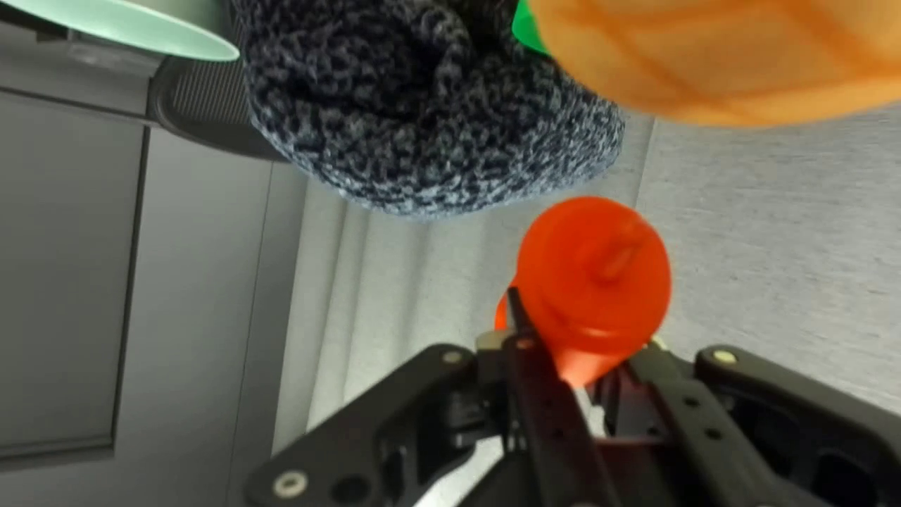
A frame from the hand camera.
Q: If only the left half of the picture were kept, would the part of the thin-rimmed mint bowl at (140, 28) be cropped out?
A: No
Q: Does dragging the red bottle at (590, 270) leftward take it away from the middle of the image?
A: No
